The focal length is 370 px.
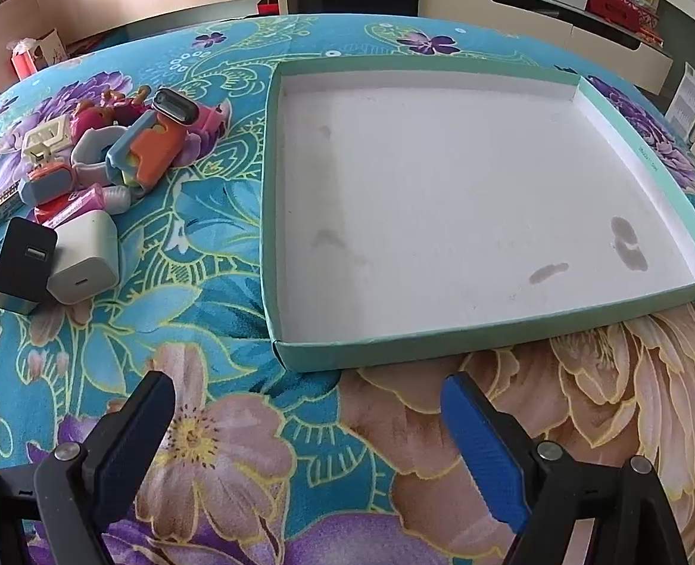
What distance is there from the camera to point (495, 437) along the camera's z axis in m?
0.08

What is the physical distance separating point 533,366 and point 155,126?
0.28m

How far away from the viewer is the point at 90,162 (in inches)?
8.49

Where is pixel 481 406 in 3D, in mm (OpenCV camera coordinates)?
(38, 34, 92)

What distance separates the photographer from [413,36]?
333mm

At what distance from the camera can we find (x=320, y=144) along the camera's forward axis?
229mm

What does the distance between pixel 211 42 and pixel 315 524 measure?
44.6 centimetres

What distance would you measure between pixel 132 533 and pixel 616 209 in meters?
0.34

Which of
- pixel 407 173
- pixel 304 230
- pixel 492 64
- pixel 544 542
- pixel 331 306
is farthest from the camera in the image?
pixel 492 64

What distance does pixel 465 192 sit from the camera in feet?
0.68

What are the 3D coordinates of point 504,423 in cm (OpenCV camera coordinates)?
(4.2, 3.6, 8.4)

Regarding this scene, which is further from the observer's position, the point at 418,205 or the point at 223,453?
the point at 418,205

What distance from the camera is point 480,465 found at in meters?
0.09

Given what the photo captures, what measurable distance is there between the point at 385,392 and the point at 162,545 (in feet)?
0.38

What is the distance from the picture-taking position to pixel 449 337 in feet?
0.44

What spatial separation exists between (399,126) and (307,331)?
6.51 inches

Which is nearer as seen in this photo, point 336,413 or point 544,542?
point 544,542

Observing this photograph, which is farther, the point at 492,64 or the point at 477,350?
the point at 492,64

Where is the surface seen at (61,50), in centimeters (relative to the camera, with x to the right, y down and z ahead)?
(-112.3, -95.1, 90.2)

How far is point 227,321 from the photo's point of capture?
0.531 ft

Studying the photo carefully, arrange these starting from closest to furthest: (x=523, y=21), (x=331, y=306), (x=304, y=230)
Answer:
(x=331, y=306), (x=304, y=230), (x=523, y=21)

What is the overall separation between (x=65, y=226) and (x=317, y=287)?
0.503 ft

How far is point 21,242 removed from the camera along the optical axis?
130 mm
